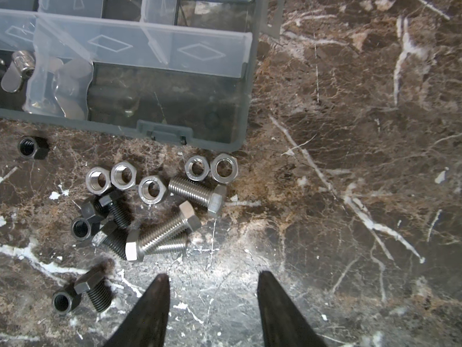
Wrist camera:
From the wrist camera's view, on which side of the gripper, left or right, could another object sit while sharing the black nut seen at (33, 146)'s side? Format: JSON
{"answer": "left"}
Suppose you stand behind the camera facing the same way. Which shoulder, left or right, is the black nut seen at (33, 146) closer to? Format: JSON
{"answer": "left"}
